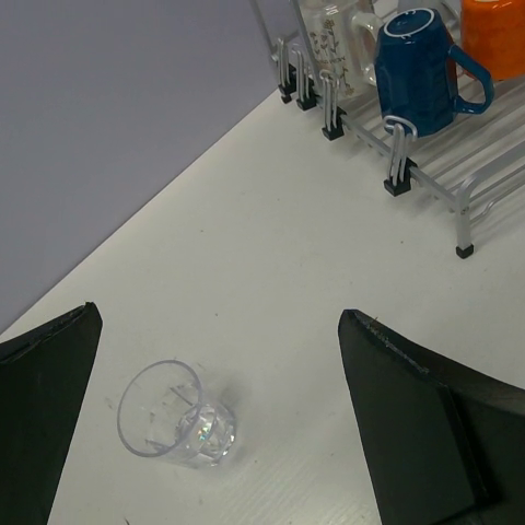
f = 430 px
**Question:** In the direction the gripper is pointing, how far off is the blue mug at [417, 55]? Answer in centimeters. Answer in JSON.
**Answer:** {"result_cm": 34.3}

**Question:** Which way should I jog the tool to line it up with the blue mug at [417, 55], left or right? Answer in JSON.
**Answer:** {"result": "right"}

